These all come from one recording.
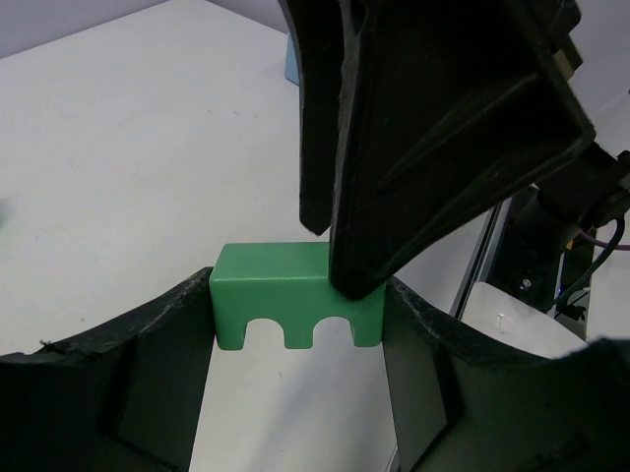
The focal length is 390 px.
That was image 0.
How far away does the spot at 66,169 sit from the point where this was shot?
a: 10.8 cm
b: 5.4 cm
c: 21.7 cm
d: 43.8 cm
d
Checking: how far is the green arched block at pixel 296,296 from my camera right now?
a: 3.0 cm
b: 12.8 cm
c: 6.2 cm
b
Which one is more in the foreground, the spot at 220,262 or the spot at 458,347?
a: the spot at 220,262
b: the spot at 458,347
b
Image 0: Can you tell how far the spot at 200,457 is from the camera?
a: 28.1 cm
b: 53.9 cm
a
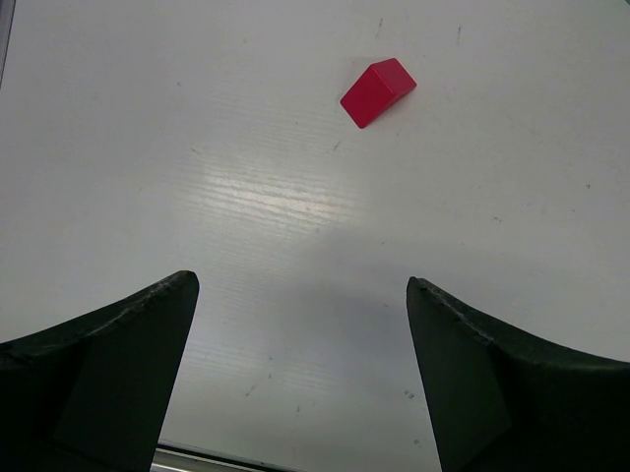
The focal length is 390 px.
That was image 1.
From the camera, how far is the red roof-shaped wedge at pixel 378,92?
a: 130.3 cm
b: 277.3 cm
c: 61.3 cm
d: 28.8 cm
d
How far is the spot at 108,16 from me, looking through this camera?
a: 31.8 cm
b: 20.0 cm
a
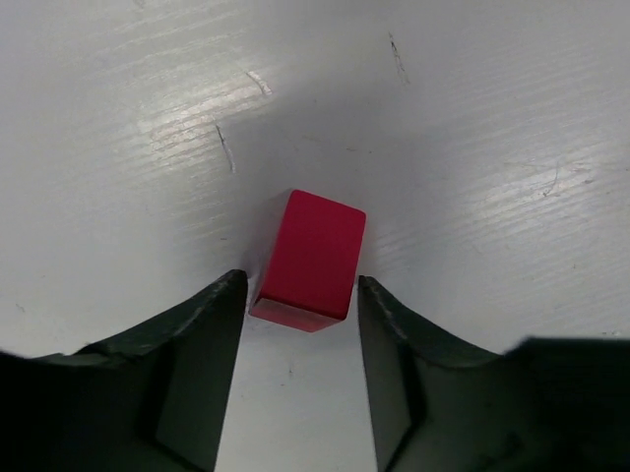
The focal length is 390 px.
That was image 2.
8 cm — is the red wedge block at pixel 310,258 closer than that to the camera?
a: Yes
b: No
b
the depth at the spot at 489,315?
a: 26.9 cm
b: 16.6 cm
b
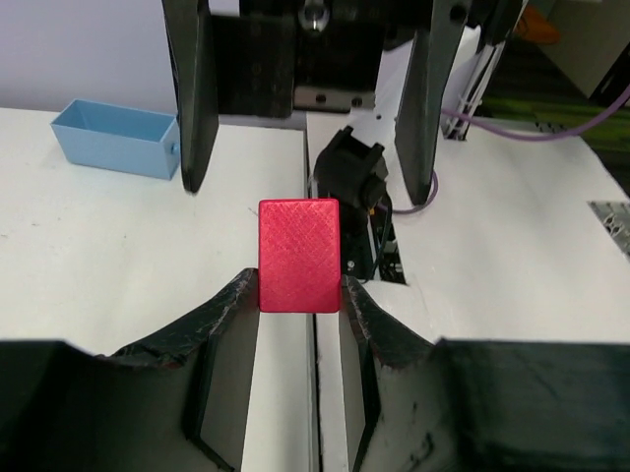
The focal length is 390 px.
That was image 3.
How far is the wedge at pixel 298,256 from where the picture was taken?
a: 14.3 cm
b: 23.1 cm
a
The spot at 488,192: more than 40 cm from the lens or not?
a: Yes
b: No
a
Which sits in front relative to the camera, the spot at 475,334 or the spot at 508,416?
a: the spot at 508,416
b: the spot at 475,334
a
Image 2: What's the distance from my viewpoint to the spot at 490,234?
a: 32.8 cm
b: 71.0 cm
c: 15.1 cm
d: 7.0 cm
c
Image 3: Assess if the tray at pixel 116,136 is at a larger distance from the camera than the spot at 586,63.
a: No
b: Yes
a
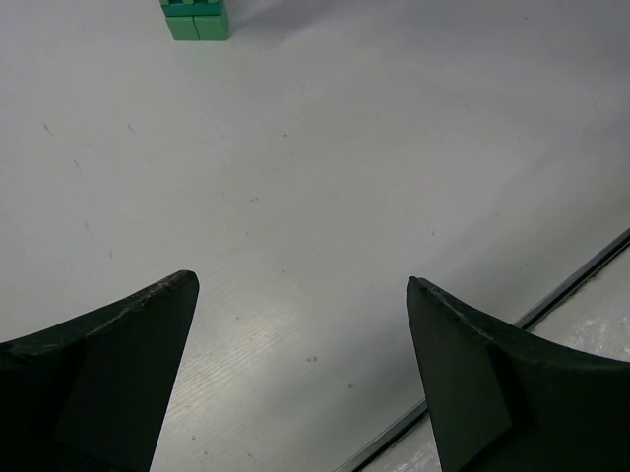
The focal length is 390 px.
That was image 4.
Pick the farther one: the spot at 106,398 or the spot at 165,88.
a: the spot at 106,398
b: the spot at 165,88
b
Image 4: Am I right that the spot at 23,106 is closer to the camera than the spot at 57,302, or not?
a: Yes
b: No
b
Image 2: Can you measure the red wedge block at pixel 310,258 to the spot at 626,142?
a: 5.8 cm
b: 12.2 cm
b
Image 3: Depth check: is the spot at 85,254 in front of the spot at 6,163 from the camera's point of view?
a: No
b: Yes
b
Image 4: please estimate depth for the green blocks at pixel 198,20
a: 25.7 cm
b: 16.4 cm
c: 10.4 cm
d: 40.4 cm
d
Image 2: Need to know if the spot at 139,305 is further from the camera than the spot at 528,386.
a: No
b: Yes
b
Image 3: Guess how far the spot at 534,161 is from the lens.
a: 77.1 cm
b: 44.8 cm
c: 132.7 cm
a
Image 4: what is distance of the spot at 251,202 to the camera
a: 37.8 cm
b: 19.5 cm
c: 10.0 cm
a
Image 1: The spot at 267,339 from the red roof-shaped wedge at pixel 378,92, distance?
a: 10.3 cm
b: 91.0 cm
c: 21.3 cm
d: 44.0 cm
c
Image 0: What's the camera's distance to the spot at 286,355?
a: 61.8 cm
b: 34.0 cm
b
